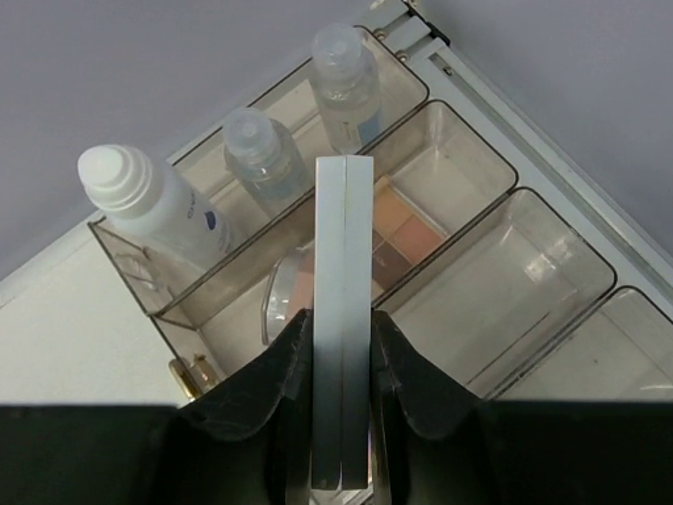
Operator: The surface at (421, 108) is it farther from camera than the surface at (242, 124)?
Robot: Yes.
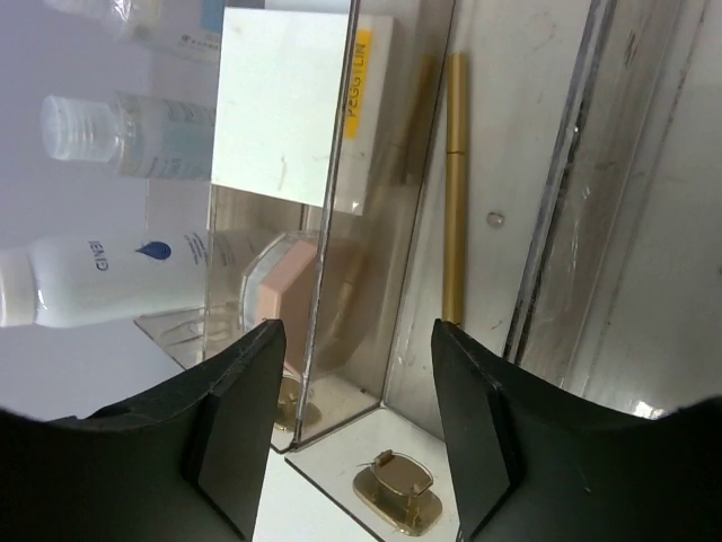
Operator: The surface at (615, 194) is it farther from camera than the surface at (258, 470)?
Robot: Yes.
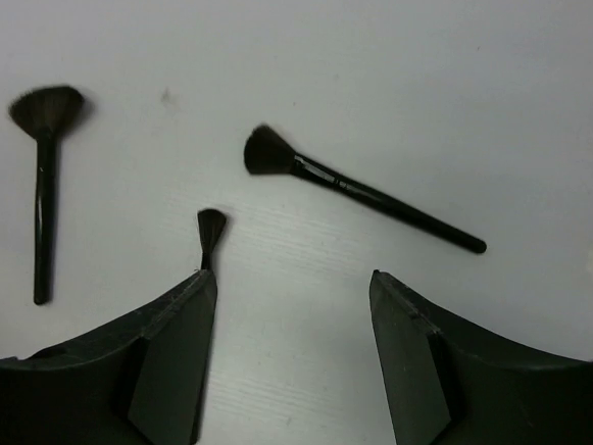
Operator: The surface at (426, 309) is it farther from camera than the surface at (588, 91)?
Robot: No.
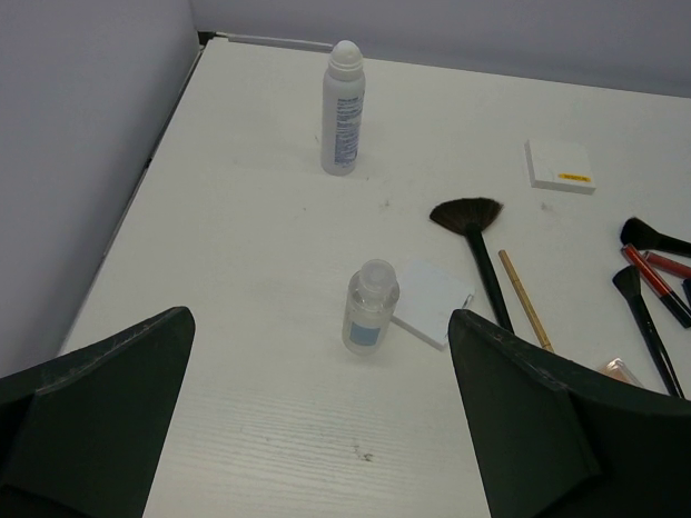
Operator: The surface at (274, 138) is it farther from camera than the surface at (78, 279)?
Robot: Yes.
